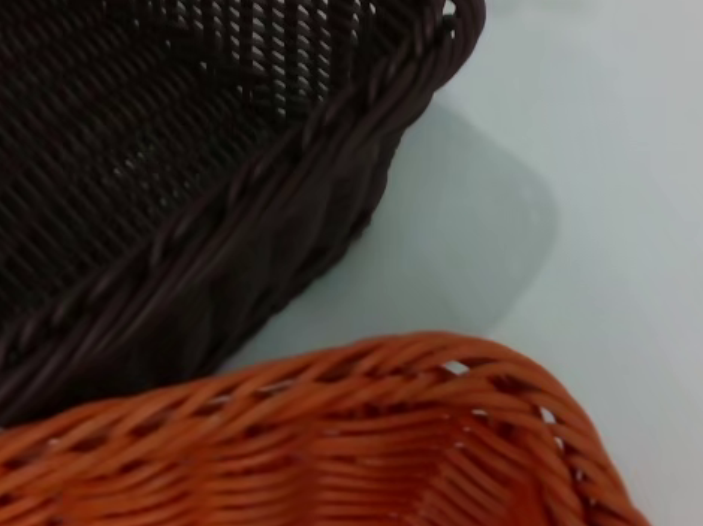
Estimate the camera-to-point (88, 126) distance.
34.2 centimetres
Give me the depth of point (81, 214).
31.7 centimetres
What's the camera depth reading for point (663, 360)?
29.6 centimetres
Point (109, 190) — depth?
32.3 centimetres
